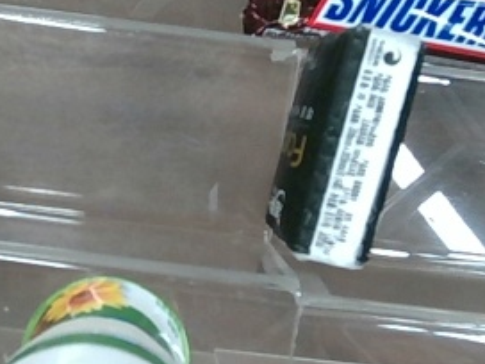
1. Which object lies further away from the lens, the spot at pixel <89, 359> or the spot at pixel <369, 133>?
the spot at pixel <369, 133>
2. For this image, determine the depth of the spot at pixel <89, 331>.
15.7 centimeters
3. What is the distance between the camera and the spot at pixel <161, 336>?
18.4 centimeters
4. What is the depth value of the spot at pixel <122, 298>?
19.2 centimeters
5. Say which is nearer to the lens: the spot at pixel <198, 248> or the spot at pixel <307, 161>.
the spot at pixel <307, 161>
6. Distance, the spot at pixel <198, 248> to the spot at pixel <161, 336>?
15.5 centimeters
